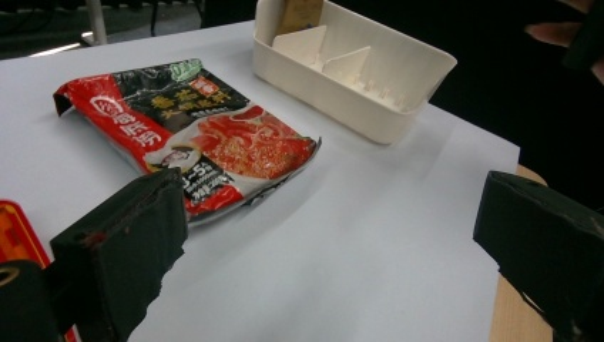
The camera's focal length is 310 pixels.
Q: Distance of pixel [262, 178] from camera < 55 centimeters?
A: yes
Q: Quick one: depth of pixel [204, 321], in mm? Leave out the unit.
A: 179
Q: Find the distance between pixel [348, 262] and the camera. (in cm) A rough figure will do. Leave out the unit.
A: 23
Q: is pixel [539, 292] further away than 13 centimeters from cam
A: no
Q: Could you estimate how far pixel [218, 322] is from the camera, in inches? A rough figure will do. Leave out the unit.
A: 7
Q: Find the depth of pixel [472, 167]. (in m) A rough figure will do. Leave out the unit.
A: 0.38
